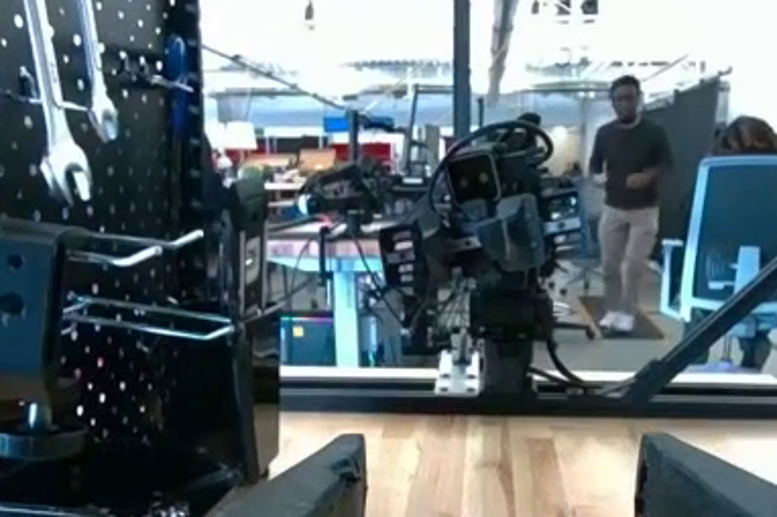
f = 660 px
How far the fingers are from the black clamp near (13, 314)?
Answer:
About 0.222 meters
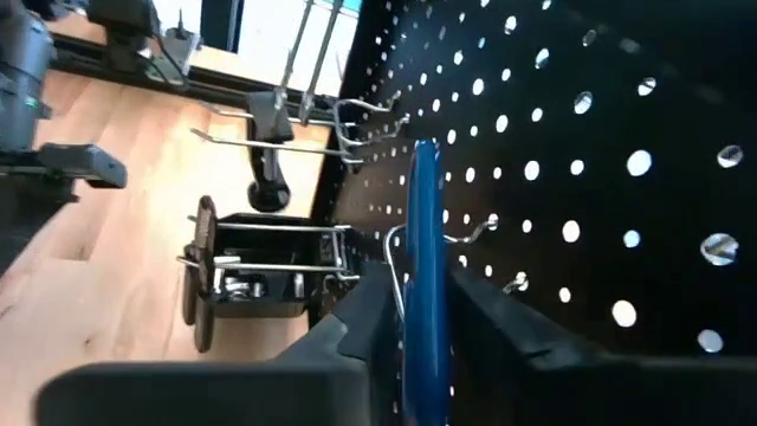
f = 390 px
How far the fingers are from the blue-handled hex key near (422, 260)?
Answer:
About 0.016 meters
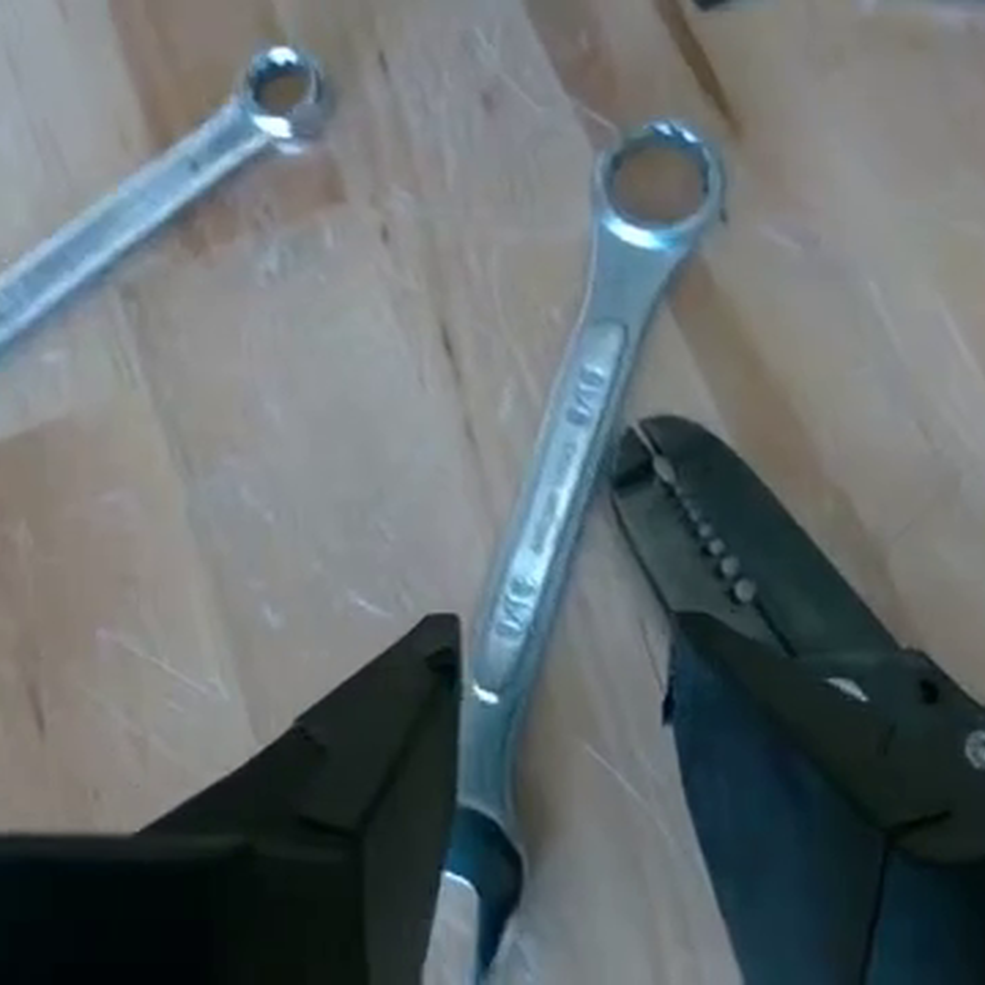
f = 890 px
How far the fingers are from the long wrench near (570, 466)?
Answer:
About 0.041 meters
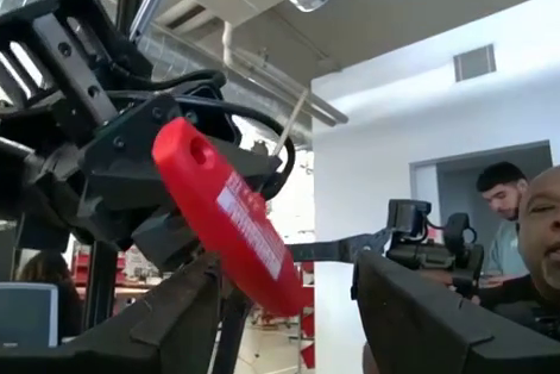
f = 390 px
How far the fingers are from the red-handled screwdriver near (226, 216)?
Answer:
About 0.024 meters
